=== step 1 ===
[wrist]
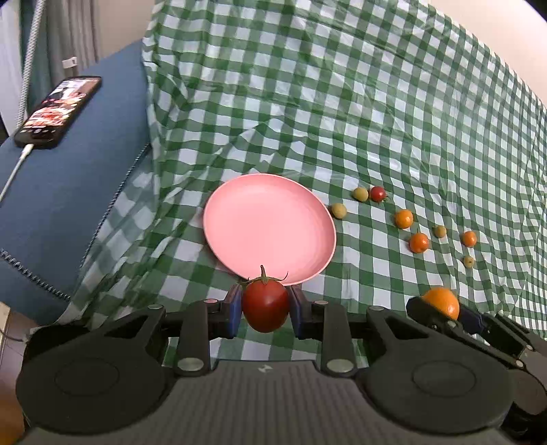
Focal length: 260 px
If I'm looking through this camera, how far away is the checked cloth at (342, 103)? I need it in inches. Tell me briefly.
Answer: 21.3 inches.
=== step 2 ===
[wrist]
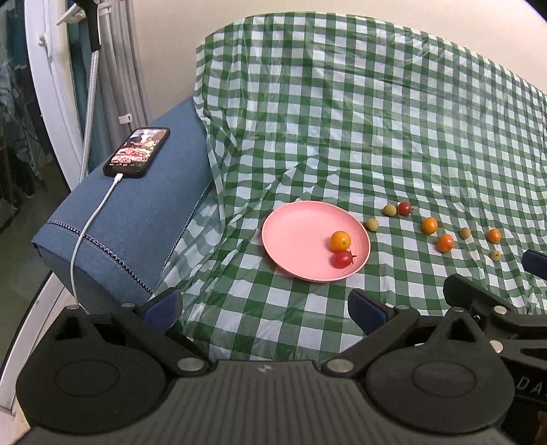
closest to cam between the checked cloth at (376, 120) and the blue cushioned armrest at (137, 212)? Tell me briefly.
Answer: That's the blue cushioned armrest.
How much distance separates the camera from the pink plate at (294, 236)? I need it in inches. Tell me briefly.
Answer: Depth: 18.6 inches.
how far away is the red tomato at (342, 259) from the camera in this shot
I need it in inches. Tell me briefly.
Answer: Somewhere near 16.2 inches.
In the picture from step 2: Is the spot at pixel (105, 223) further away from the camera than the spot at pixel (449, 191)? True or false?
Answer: False
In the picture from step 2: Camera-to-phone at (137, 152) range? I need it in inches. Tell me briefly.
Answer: Its depth is about 14.8 inches.
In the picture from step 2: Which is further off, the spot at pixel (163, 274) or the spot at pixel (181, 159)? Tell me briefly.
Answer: The spot at pixel (181, 159) is the farther one.
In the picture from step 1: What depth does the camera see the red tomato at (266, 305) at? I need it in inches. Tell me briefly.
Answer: Depth: 4.9 inches.
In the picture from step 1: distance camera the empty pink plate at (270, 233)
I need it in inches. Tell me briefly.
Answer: The empty pink plate at (270, 233) sits about 15.1 inches away.
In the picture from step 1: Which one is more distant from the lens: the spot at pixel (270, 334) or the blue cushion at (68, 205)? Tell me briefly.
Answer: The spot at pixel (270, 334) is the more distant one.
